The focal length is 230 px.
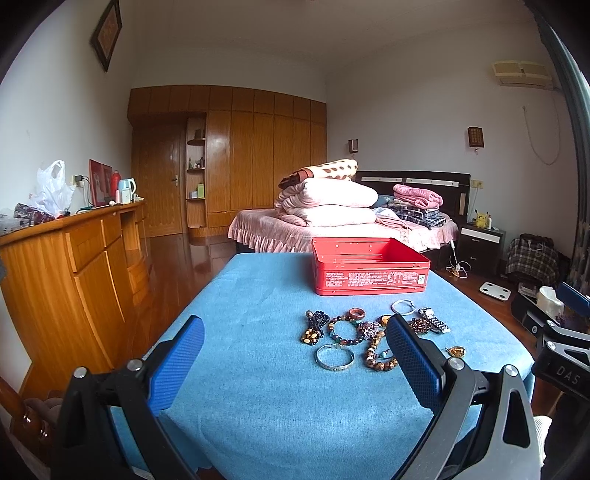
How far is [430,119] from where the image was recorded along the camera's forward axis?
7.245 feet

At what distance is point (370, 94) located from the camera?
293.6 centimetres

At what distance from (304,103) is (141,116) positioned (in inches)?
116.15

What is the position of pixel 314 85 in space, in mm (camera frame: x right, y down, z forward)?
(389, -3324, 3653)

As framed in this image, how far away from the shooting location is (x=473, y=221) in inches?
75.60

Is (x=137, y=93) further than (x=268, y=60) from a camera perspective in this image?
No

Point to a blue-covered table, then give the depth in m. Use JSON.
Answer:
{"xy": [258, 388], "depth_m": 0.215}

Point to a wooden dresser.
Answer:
[66, 266]

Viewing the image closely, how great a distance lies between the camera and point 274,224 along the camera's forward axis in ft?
5.575

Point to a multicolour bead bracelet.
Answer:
(344,331)

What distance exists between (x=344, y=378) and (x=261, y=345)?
0.121 m

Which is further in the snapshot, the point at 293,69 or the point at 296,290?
the point at 293,69

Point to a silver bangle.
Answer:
(335, 357)

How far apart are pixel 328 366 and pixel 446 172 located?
2874mm

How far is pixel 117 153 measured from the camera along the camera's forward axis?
7.212 feet

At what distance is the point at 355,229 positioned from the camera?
145.6cm

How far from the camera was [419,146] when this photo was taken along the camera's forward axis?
2465 millimetres

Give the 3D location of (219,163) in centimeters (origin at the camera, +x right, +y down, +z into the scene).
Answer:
(-119.1, -140.7, 327.2)

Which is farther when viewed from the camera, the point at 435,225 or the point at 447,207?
the point at 447,207

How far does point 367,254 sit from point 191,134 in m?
3.705

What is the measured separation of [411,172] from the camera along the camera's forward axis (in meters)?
2.644

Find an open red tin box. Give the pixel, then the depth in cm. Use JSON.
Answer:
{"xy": [370, 271], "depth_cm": 42.2}
